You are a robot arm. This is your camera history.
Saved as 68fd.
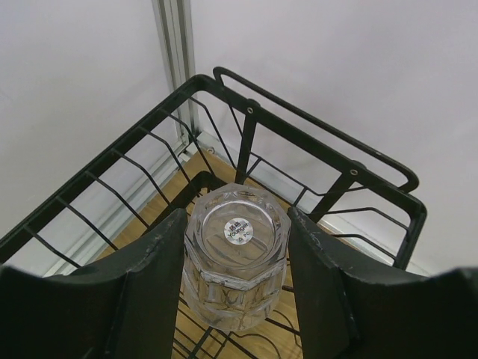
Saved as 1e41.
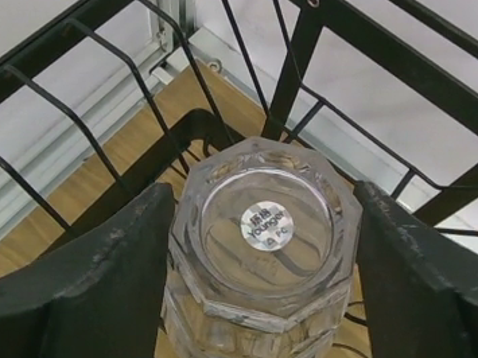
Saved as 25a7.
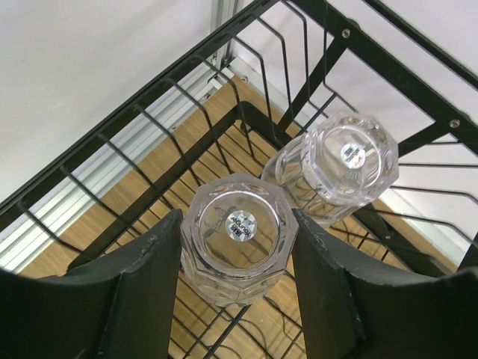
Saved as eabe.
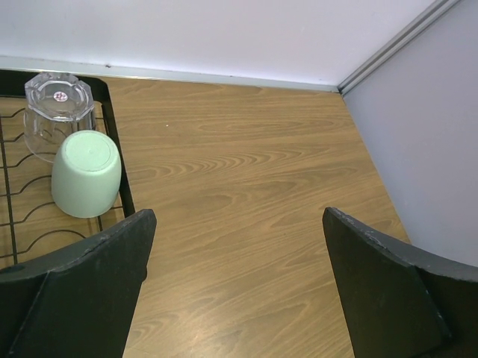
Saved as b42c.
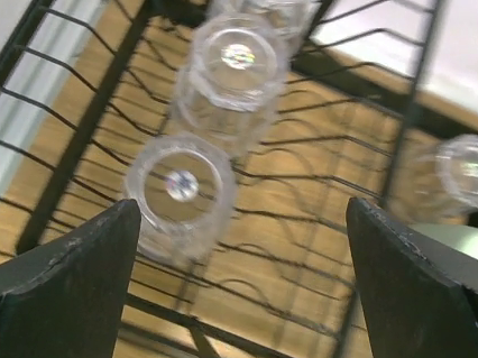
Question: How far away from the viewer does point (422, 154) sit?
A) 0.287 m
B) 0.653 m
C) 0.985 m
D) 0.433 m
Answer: D) 0.433 m

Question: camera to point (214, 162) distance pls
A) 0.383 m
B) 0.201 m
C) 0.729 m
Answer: B) 0.201 m

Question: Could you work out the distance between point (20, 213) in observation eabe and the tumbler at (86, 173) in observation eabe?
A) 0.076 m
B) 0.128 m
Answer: B) 0.128 m

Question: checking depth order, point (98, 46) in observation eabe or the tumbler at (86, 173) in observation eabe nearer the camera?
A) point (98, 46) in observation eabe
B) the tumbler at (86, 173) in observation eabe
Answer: B) the tumbler at (86, 173) in observation eabe

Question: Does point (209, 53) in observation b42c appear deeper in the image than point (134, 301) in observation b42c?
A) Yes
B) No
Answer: B) No

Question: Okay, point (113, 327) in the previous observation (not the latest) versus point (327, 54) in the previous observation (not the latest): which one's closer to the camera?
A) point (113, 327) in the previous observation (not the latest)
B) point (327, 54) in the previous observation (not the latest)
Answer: A) point (113, 327) in the previous observation (not the latest)

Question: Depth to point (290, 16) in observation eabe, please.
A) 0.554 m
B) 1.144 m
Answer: A) 0.554 m

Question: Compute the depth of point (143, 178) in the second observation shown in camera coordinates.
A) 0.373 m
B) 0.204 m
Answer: A) 0.373 m

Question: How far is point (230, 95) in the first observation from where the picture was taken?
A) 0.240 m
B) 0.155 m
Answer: A) 0.240 m

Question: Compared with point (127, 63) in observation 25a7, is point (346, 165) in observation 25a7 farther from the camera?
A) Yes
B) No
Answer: B) No

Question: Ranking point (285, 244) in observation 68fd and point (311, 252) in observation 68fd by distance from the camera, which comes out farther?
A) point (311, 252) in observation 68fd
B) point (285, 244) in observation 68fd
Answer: B) point (285, 244) in observation 68fd

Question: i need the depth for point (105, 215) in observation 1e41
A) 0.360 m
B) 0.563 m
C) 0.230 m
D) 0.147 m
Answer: A) 0.360 m

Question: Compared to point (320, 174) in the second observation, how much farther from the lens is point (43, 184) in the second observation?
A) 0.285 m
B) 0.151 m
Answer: A) 0.285 m

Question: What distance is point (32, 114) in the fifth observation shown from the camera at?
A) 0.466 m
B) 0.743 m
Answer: A) 0.466 m

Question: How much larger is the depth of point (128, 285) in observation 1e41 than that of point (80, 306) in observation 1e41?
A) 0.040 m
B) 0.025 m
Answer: B) 0.025 m

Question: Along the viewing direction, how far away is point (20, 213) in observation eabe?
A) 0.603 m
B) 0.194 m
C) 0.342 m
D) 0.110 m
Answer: C) 0.342 m

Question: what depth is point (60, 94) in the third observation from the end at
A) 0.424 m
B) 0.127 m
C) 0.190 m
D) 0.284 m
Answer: D) 0.284 m

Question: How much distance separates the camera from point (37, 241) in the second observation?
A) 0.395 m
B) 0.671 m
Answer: A) 0.395 m

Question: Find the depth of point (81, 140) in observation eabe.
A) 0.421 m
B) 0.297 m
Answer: B) 0.297 m

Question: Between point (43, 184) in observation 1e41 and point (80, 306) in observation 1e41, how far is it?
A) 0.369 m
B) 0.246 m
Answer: A) 0.369 m

